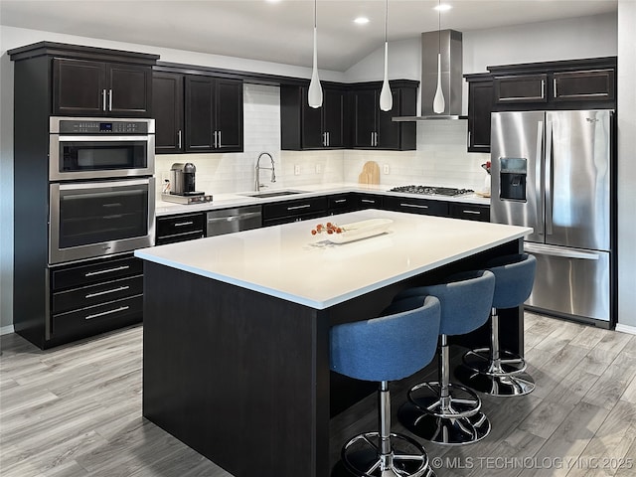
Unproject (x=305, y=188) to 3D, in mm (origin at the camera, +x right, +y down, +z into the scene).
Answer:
(-147, -594, 6742)

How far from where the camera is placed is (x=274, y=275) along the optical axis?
8.26ft

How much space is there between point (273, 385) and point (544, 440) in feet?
4.91

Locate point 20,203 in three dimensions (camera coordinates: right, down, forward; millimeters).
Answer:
(-2271, -269, 4348)

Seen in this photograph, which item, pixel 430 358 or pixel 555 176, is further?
pixel 555 176

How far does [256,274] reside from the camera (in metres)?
2.53

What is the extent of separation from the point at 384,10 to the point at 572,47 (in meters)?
1.84

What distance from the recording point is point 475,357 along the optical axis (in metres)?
3.93

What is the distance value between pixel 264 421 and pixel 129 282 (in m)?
2.50

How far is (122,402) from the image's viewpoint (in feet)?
11.0

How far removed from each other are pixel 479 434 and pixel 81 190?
3153 millimetres

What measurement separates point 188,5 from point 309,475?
3865 mm

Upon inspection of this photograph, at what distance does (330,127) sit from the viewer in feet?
22.3

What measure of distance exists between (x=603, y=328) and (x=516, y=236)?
176 cm

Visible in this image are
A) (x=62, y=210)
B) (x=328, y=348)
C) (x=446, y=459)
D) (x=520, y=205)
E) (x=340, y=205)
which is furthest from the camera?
(x=340, y=205)

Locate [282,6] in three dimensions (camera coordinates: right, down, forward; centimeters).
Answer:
(-30, -199, 488)

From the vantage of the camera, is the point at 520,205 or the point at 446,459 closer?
the point at 446,459

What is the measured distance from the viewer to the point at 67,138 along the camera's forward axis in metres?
4.05

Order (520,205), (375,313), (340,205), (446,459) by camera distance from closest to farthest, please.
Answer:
1. (446,459)
2. (375,313)
3. (520,205)
4. (340,205)

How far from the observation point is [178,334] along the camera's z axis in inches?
114

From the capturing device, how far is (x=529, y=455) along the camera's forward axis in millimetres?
2795

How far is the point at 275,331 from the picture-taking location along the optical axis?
7.90ft

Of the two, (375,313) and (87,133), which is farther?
(87,133)
